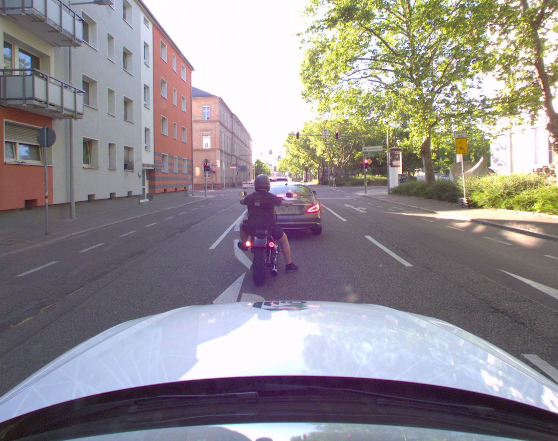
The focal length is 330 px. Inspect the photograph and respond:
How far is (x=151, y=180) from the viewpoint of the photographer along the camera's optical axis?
22.1 metres

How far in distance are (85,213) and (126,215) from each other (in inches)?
70.9

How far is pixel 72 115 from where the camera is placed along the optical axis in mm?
11379

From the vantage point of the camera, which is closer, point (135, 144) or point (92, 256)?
point (92, 256)

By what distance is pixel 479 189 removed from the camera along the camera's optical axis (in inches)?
579

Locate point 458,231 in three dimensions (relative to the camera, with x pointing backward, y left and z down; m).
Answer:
(-9.45, -5.07, 0.25)

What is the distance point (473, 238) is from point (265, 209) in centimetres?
612

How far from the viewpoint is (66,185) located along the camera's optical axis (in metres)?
12.9

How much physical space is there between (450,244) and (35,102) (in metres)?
12.2

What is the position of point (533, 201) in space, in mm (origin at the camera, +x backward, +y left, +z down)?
(-11632, -8928, -704)

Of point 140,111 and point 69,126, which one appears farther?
point 140,111

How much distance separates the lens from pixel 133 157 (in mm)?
18749

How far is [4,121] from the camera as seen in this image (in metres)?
9.76

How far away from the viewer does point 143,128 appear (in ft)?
65.7

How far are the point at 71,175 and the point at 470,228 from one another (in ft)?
47.3

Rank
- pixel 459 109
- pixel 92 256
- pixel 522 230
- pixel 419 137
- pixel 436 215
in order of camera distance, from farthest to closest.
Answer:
pixel 459 109
pixel 419 137
pixel 436 215
pixel 522 230
pixel 92 256

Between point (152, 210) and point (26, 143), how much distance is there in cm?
658

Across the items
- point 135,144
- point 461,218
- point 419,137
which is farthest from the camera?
point 419,137

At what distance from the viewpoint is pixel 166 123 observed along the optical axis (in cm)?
2409

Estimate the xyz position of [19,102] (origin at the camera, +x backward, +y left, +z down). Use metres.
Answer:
(-9.50, 7.92, -3.55)

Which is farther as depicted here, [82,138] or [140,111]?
[140,111]

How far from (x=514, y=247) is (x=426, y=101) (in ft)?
39.5

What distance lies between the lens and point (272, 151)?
51206 millimetres
